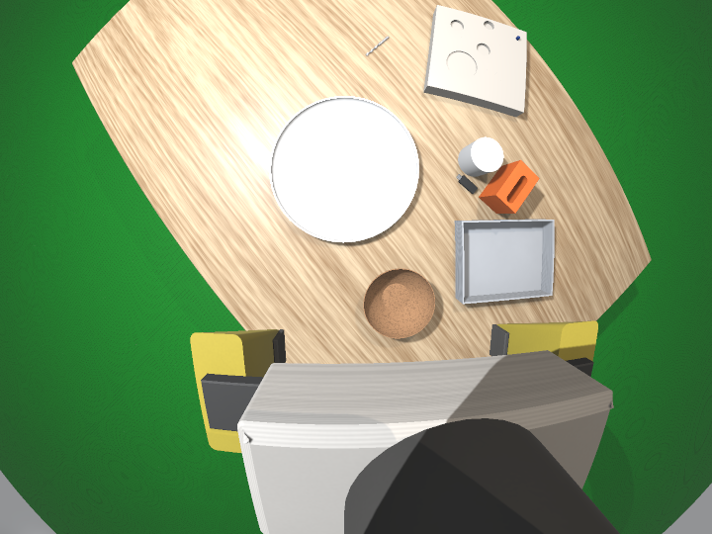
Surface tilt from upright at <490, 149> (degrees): 90
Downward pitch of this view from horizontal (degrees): 81
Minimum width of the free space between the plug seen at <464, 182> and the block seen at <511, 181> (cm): 1.2
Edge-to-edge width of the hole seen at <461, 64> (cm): 5.4
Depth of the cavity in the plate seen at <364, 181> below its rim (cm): 1.7
